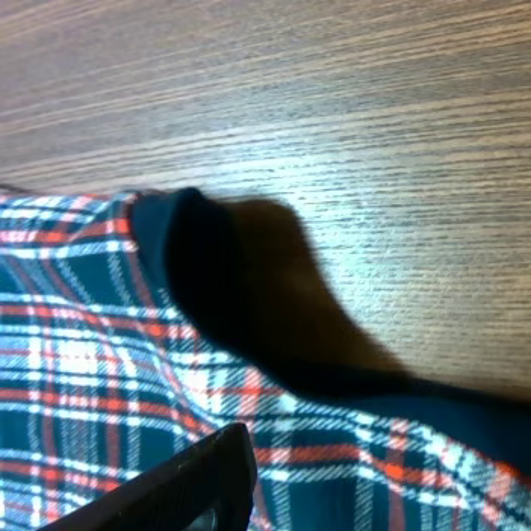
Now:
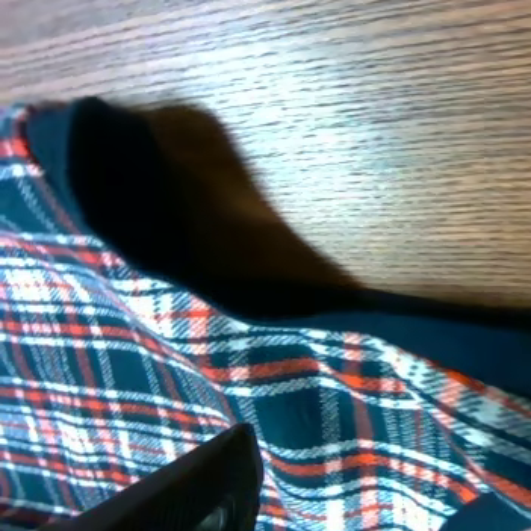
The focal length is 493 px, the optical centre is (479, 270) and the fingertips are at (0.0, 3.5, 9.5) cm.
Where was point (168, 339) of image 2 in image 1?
[214, 415]
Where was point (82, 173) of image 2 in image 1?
[174, 252]
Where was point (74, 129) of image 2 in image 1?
[176, 213]
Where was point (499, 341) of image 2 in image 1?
out of view
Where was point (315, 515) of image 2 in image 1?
out of view
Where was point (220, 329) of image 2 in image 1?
[267, 408]
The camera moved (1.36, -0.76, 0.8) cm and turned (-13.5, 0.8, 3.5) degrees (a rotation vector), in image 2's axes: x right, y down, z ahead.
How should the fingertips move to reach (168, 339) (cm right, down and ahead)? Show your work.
In image 1: (214, 415)
Lens distortion: small
Without the rotation = (214, 415) rotated by (13.5, -0.8, -3.5) degrees = (222, 311)
Shift in x = 222 - 168 = 54 px
Pixels from centre = 222 - 479 = -257 px
Depth = (focal length * move right - pixels from centre * move ahead) / shift = (493 * 1.36 - (-257) * 0.8) / 54 = (670.48 - (-205.6)) / 54 = 876.08 / 54 = 16.2 cm
Right of the camera = (x - centre x) * depth / focal length = (168 - 479) * 16.2 / 493 = -10.2 cm
Down from the camera = (y - centre y) * depth / focal length = (339 - 270) * 16.2 / 493 = 2.3 cm
From the fingertips = (right, down, depth) - fingertips = (-10.2, 2.3, 16.2) - (0.0, 3.5, 9.5) = (-10.2, -1.2, 6.7) cm
Between the fingers? no
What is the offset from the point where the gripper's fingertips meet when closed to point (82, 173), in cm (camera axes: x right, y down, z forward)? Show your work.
In image 1: (174, 252)
Lens distortion: small
Without the rotation = (174, 252) rotated by (13.5, -0.8, -3.5) degrees = (150, 152)
Shift in x = 150 - 82 = 68 px
Pixels from centre = 150 - 479 = -329 px
Depth = (focal length * move right - pixels from centre * move ahead) / shift = (493 * 1.36 - (-329) * 0.8) / 68 = (670.48 - (-263.2)) / 68 = 933.68 / 68 = 13.7 cm
Right of the camera ~ -11.2 cm
Down from the camera ~ -2.8 cm
From the fingertips = (right, down, depth) - fingertips = (-11.2, -2.8, 13.7) - (0.0, 3.5, 9.5) = (-11.2, -6.3, 4.2) cm
Between the fingers? no
